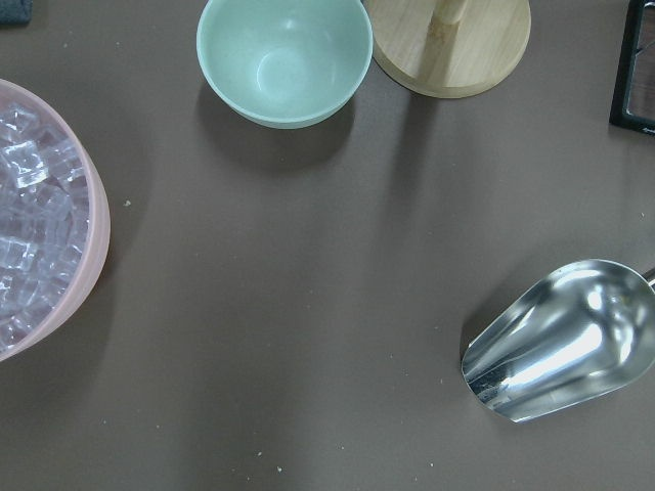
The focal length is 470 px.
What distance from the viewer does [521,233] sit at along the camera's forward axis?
0.395m

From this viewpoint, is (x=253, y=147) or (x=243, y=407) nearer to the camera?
(x=243, y=407)

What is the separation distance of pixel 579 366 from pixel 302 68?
32.8 centimetres

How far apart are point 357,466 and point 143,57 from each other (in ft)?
1.273

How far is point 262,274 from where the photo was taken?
0.387 meters

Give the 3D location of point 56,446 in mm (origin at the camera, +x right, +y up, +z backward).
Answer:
(-210, -157, -364)

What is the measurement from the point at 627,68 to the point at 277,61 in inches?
12.14

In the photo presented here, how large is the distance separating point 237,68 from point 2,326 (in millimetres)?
262

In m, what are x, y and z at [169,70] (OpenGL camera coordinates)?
(-0.140, 0.153, -0.415)

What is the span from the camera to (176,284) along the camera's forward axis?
384 millimetres

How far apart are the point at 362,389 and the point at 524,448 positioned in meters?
0.134

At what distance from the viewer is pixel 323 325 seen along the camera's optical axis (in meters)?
0.381

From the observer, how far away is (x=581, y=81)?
1.367ft

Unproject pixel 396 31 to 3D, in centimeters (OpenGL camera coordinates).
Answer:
(5.9, 18.5, -41.1)

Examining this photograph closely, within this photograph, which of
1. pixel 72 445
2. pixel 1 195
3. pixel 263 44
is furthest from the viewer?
pixel 263 44

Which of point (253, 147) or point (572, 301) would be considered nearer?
point (572, 301)

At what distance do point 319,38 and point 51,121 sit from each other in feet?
0.722

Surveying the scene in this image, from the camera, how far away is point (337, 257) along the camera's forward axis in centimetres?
39.0

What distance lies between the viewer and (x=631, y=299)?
352 millimetres

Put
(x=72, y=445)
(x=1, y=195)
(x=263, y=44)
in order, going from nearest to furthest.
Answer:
(x=1, y=195) < (x=72, y=445) < (x=263, y=44)

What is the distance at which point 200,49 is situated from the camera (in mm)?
356

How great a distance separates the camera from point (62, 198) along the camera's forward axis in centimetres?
33.7
